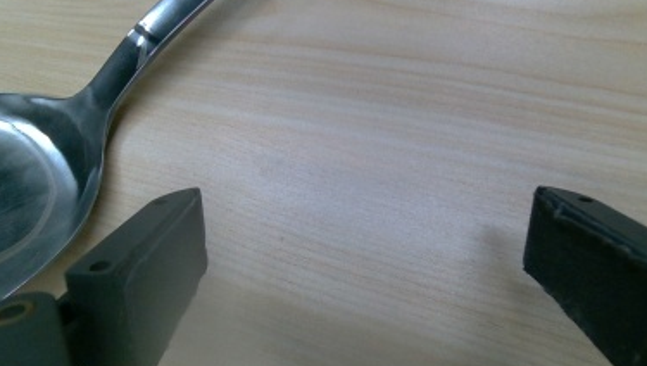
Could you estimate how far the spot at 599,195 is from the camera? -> It's 0.112 m away.
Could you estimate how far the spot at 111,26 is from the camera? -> Roughly 0.158 m from the viewpoint.
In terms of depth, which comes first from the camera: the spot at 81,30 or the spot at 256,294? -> The spot at 256,294, it seems.
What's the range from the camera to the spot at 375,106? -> 0.131 m.
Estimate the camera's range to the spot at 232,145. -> That's 0.134 m.
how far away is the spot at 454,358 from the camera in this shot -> Somewhere near 0.105 m.
